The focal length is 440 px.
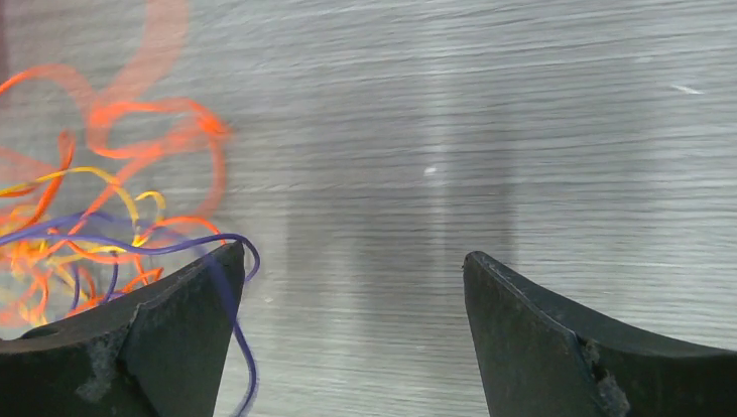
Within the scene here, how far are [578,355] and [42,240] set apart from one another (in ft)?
0.840

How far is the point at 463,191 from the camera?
17.6 centimetres

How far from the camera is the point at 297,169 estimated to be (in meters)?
0.192

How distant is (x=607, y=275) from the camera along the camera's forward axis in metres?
0.164

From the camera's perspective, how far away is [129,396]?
0.076 m

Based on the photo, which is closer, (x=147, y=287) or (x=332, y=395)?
(x=147, y=287)

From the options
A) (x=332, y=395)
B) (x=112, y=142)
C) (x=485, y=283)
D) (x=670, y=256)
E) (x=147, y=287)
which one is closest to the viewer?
(x=147, y=287)

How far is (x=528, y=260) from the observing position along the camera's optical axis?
171mm

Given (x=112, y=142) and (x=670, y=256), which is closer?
(x=670, y=256)

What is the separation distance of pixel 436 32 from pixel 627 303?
5.05 inches

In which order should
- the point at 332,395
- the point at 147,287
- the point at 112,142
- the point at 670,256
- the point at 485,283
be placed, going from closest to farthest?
the point at 147,287 < the point at 485,283 < the point at 670,256 < the point at 332,395 < the point at 112,142

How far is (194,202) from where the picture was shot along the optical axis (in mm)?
204

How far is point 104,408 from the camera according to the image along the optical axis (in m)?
0.069

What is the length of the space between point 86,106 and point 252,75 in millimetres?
94

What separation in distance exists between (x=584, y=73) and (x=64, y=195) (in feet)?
0.823

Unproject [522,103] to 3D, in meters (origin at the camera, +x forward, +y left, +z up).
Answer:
(0.171, -0.060, 0.041)

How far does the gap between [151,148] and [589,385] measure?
0.678ft

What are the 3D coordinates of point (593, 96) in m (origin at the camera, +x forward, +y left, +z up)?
(0.165, -0.084, 0.042)

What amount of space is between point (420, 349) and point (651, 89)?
0.435 feet

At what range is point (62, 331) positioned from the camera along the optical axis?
75mm

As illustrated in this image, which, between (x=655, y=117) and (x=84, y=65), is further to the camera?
(x=84, y=65)

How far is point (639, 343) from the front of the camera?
72 millimetres

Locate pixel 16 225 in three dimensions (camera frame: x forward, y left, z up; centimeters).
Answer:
(22.8, 18.9, -0.9)
